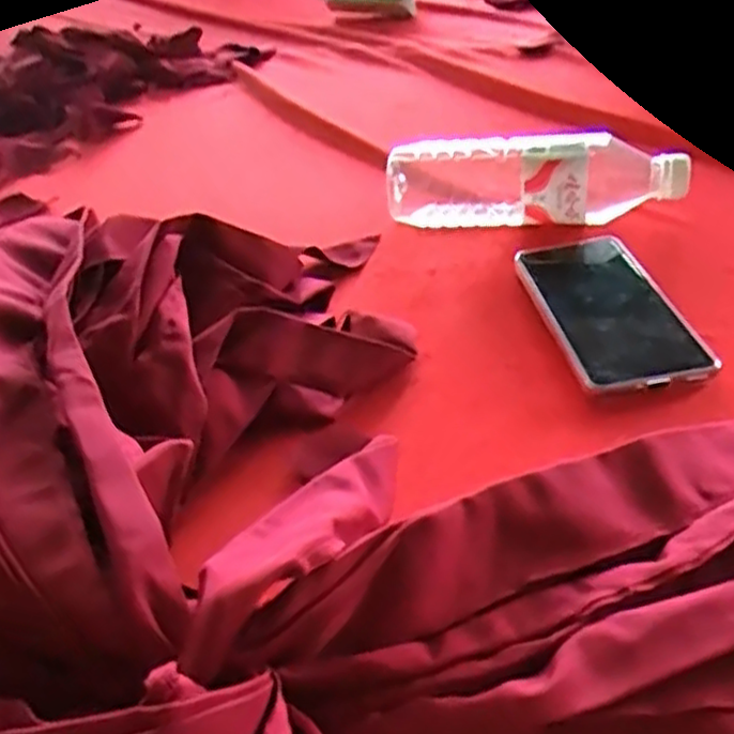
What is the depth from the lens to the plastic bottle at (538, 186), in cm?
59.2
